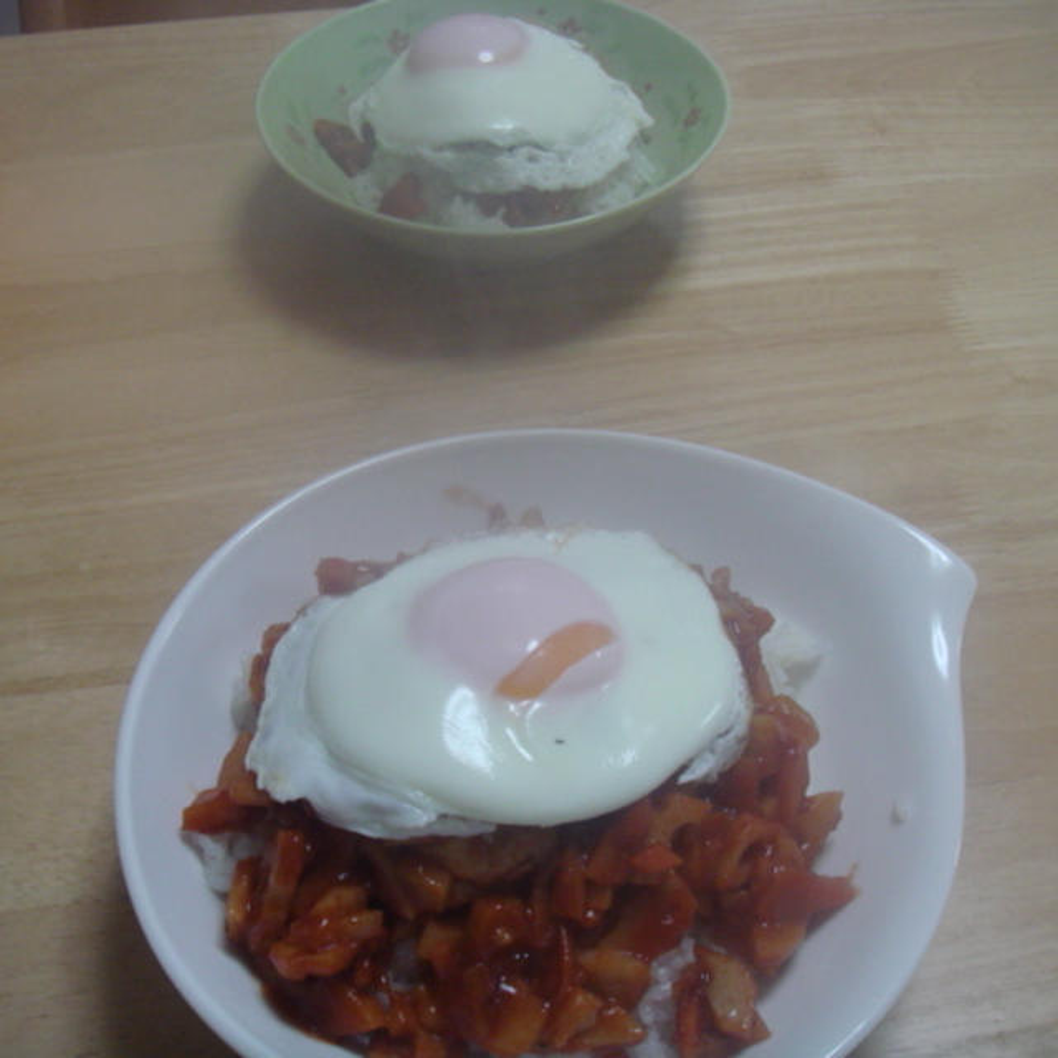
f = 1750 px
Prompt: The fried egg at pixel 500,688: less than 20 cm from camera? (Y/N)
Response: N.

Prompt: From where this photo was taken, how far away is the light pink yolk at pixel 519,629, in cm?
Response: 36.0 cm.

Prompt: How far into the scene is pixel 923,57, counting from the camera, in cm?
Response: 69.6 cm.

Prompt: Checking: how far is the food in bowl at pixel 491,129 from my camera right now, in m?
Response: 0.571 m.

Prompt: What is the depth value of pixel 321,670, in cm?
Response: 36.6 cm.

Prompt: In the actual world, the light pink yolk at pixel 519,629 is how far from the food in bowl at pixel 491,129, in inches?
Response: 10.2 in.

